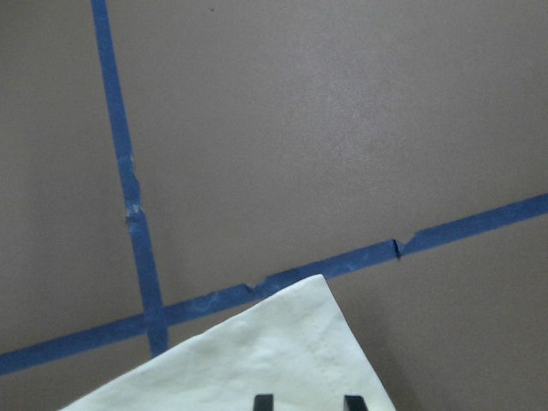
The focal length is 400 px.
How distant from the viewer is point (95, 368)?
188 mm

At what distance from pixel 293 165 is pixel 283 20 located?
0.10 m

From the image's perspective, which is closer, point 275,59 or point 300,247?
point 300,247

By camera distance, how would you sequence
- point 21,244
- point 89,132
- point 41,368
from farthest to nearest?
point 89,132 > point 21,244 > point 41,368

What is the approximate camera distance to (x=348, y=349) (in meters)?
0.17

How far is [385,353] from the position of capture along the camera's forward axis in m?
0.18

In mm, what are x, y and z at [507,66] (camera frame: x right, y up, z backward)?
(137, 82, -233)

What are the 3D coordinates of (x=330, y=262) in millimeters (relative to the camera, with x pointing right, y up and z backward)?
(28, -29, -199)

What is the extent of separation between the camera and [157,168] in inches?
8.82

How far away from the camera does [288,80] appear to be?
0.786 ft

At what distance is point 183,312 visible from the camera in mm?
195

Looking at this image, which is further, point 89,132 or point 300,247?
point 89,132

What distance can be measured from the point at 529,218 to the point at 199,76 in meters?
0.20

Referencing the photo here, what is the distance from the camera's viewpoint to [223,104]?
9.30 inches

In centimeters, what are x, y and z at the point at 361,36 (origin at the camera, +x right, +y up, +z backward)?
(5.4, 10.5, -24.7)

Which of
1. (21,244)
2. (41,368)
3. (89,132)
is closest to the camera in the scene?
(41,368)

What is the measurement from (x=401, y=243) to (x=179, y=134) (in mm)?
137

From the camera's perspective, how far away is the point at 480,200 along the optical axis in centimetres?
20.5

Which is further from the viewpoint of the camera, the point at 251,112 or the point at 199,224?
the point at 251,112

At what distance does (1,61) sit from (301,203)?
0.727ft

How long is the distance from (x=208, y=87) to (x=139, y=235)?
0.320ft

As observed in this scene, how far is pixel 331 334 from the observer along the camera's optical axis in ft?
0.57

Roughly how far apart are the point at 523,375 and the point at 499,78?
16.1cm
